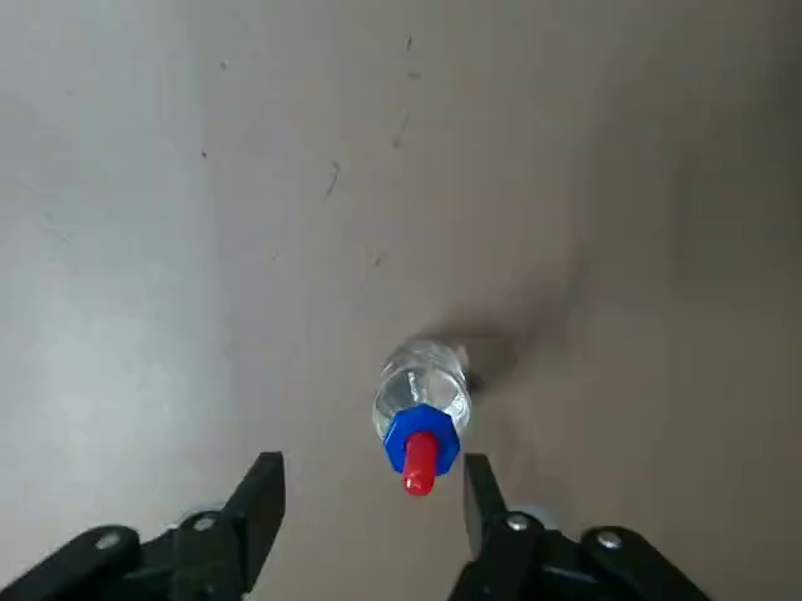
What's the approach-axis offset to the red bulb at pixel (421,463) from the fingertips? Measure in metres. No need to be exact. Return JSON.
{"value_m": 0.05}
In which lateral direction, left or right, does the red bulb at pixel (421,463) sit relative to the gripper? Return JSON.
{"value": "right"}
